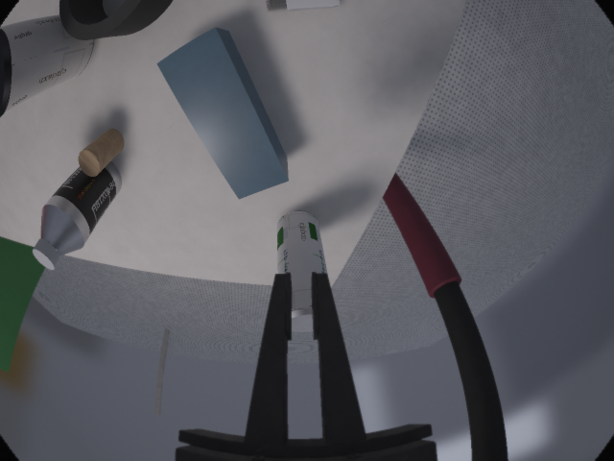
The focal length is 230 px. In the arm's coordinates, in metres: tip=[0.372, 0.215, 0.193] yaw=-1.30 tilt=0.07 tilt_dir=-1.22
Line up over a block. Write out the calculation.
Block: at (226, 111)
Going straight down, the gripper lands at: (290, 159)
Error right in the picture ≈ -0.047 m
Error up in the picture ≈ 0.067 m
Picture right, in the arm's axes = (cos(yaw), sin(yaw)) = (cos(-1.30), sin(-1.30)) = (0.267, -0.964)
Picture up, in the arm's axes = (-sin(yaw), cos(yaw)) = (0.964, 0.267)
Move = error right × picture right + error up × picture up = -0.047 × (0.267, -0.964) + 0.067 × (0.964, 0.267) = (0.052, 0.063) m
Target = tip + move = (0.372, 0.215) + (0.052, 0.063) = (0.424, 0.278) m
Length of the move = √(0.052² + 0.063²) = 0.082 m
Already lined up (within 0.02 m)? 0.082 ≥ 0.02, so no
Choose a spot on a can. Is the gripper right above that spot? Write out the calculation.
Can: at (300, 262)
Going straight down, the gripper lands at: (290, 159)
Error right in the picture ≈ 0.004 m
Error up in the picture ≈ -0.068 m
Picture right, in the arm's axes = (cos(yaw), sin(yaw)) = (cos(-1.30), sin(-1.30)) = (0.267, -0.964)
Picture up, in the arm's axes = (-sin(yaw), cos(yaw)) = (0.964, 0.267)
Move = error right × picture right + error up × picture up = 0.004 × (0.267, -0.964) + (-0.068) × (0.964, 0.267) = (-0.064, -0.022) m
Target = tip + move = (0.372, 0.215) + (-0.064, -0.022) = (0.308, 0.193) m
Length of the move = √((-0.064)² + (-0.022)²) = 0.068 m
Lined up (within 0.02 m)? 0.068 ≥ 0.02, so no
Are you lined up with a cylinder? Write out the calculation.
Cylinder: at (101, 152)
Going straight down, the gripper lands at: (290, 159)
Error right in the picture ≈ -0.182 m
Error up in the picture ≈ 0.057 m
Picture right, in the arm's axes = (cos(yaw), sin(yaw)) = (cos(-1.30), sin(-1.30)) = (0.267, -0.964)
Picture up, in the arm's axes = (-sin(yaw), cos(yaw)) = (0.964, 0.267)
Move = error right × picture right + error up × picture up = -0.182 × (0.267, -0.964) + 0.057 × (0.964, 0.267) = (0.006, 0.191) m
Target = tip + move = (0.372, 0.215) + (0.006, 0.191) = (0.378, 0.406) m
Length of the move = √(0.006² + 0.191²) = 0.191 m
Lined up (within 0.02 m)? 0.191 ≥ 0.02, so no
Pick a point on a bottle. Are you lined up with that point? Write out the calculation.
Bottle: at (75, 213)
Going straight down, the gripper lands at: (290, 159)
Error right in the picture ≈ -0.210 m
Error up in the picture ≈ 0.022 m, after correcting for the viewing angle (in raw pixels, the point is below the landing spot)
Picture right, in the arm's axes = (cos(yaw), sin(yaw)) = (cos(-1.30), sin(-1.30)) = (0.267, -0.964)
Picture up, in the arm's axes = (-sin(yaw), cos(yaw)) = (0.964, 0.267)
Move = error right × picture right + error up × picture up = -0.210 × (0.267, -0.964) + 0.022 × (0.964, 0.267) = (-0.035, 0.208) m
Target = tip + move = (0.372, 0.215) + (-0.035, 0.208) = (0.337, 0.423) m
Length of the move = √((-0.035)² + 0.208²) = 0.211 m
Lined up (within 0.02 m)? 0.211 ≥ 0.02, so no
